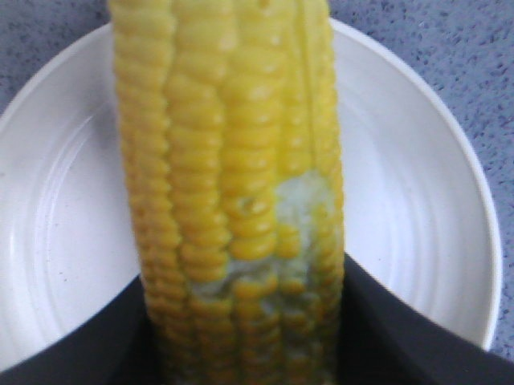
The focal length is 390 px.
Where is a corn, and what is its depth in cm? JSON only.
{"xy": [227, 122], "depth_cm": 7.4}
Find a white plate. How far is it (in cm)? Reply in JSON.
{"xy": [422, 228], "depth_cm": 15.5}
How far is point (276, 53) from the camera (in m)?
0.073
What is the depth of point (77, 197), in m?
0.161
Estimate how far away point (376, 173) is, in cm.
15.6
